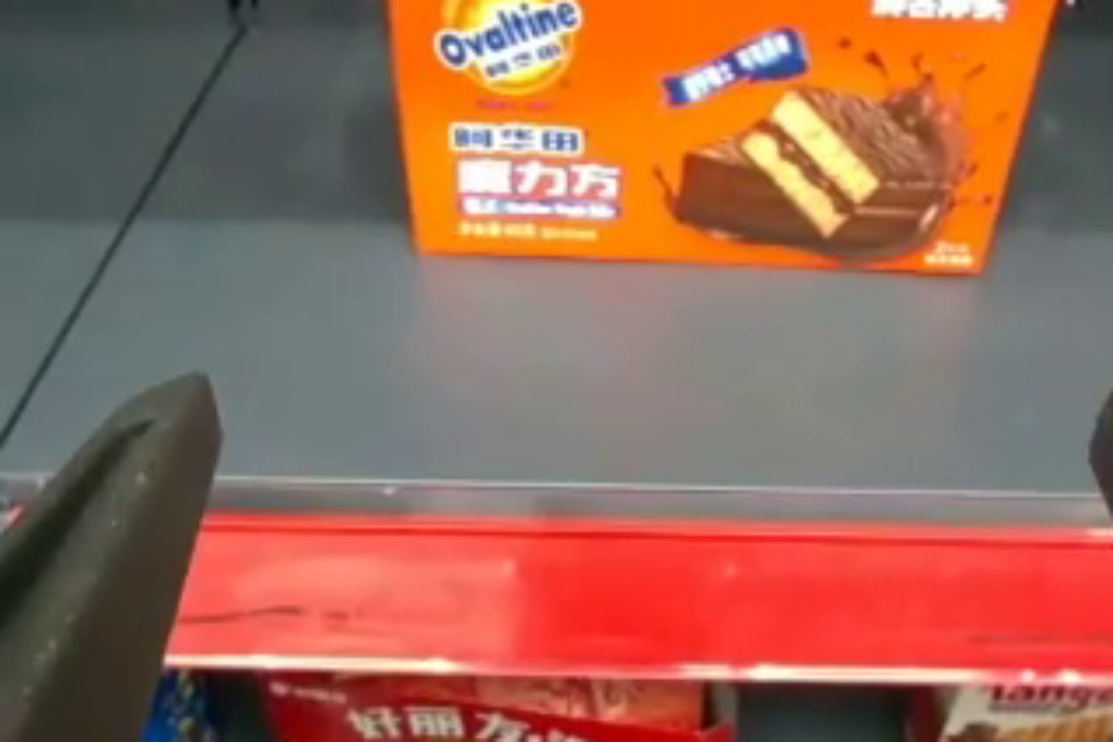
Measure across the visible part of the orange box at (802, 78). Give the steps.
Physical size ≈ 18.0 cm
Opposite edges: (397, 70), (1034, 83)
Apparent size = √((1034 − 397)² + (83 − 70)²) = 637 px
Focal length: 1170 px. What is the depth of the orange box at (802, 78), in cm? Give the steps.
Depth = focal length × physical size ÷ apparent size = 1170 × 18.0 ÷ 637 = 33.1 cm
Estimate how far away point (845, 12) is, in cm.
31.6
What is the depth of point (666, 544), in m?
0.289
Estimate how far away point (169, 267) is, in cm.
36.1
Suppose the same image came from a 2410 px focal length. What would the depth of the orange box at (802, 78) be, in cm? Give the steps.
Depth = focal length × physical size ÷ apparent size = 2410 × 18.0 ÷ 637 = 68.1 cm
